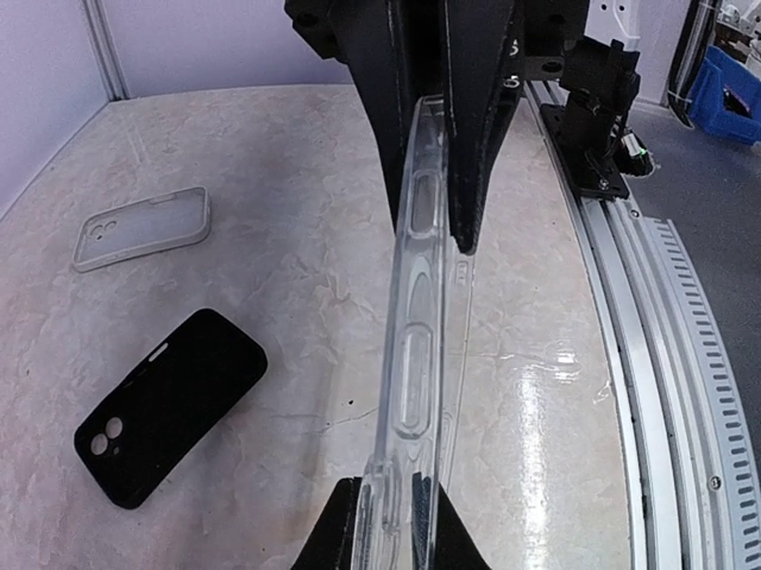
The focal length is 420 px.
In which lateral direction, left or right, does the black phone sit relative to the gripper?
left
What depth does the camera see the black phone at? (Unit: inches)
10.6
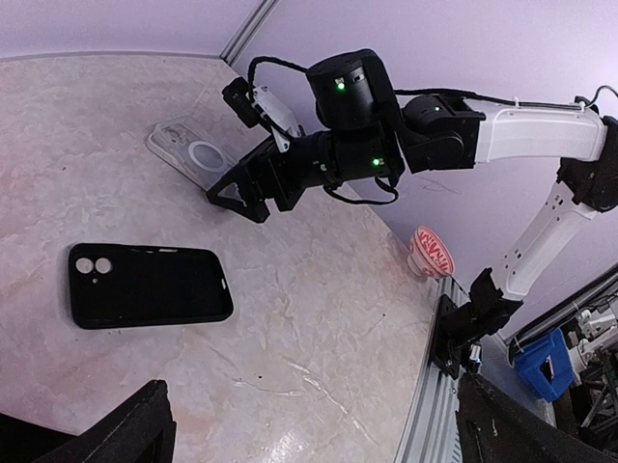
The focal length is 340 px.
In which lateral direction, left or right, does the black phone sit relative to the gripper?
left
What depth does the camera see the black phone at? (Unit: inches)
10.2
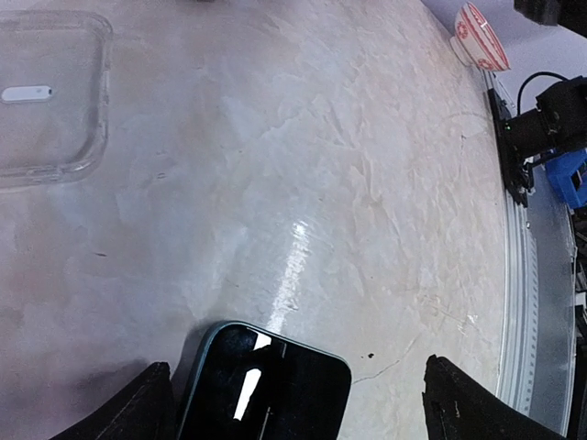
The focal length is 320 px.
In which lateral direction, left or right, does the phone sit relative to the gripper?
left
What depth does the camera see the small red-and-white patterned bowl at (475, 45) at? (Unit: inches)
13.5
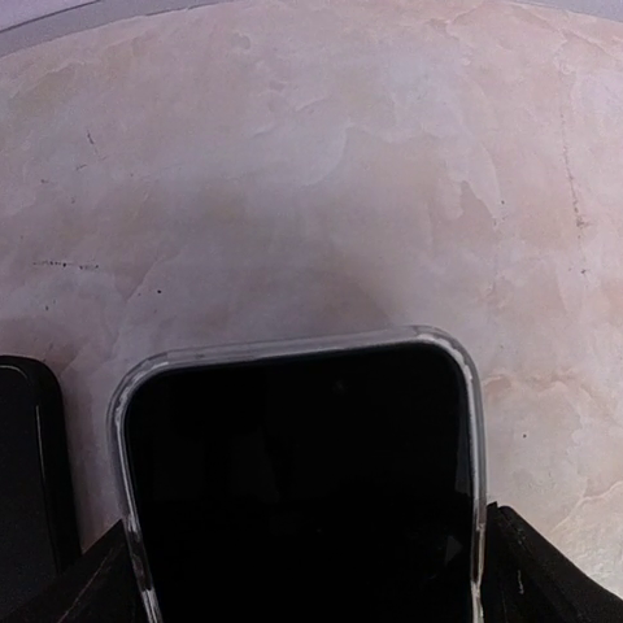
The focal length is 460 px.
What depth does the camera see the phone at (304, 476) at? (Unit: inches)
3.4
